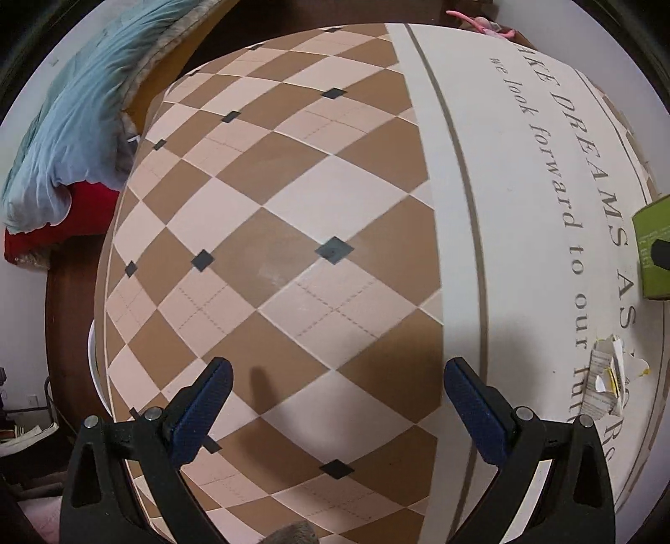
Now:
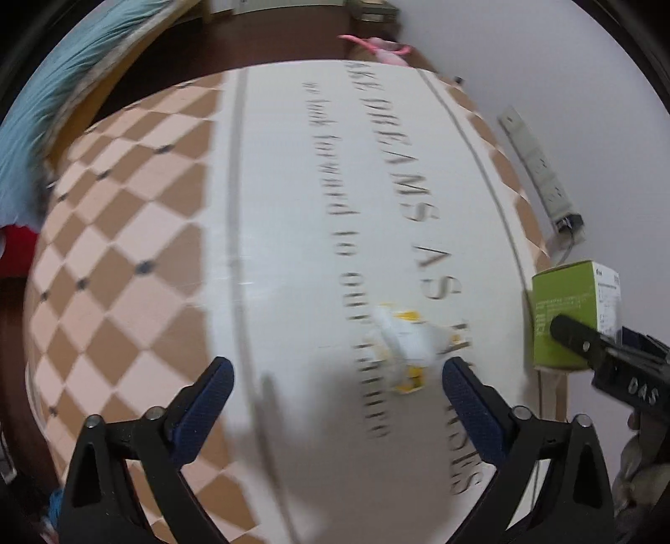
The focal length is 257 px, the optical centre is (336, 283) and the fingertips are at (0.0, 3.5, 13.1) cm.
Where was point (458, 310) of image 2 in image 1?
[633, 339]
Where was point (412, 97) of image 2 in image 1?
[584, 101]
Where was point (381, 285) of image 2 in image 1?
[596, 310]
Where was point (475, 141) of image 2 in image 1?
[637, 165]
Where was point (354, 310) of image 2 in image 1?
[581, 334]
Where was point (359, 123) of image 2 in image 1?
[560, 121]
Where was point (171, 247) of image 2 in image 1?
[382, 230]
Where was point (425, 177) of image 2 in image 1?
[616, 198]
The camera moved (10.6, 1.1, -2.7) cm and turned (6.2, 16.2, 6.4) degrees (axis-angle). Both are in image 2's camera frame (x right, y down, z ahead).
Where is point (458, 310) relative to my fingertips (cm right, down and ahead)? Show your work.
Match in image 1: (633, 339)
Lens distortion: too large to triangulate
Depth by eye ≈ 16.5 cm
Right of the camera ≈ 8.5 cm
Down from the camera ≈ 1.9 cm
Offset = (right, down, depth) − fingertips = (8.5, 1.9, 16.5) − (0.0, 3.5, 13.1) = (8.5, -1.6, 3.4) cm
Between the fingers? no
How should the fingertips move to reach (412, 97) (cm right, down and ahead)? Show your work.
Match in image 1: (584, 101)
Lens distortion: too large to triangulate
Depth by eye ≈ 21.9 cm
Right of the camera ≈ 8.3 cm
Down from the camera ≈ -20.5 cm
Offset = (right, down, depth) − fingertips = (8.3, -20.5, 21.9) − (0.0, 3.5, 13.1) = (8.3, -24.0, 8.8) cm
Between the fingers? no
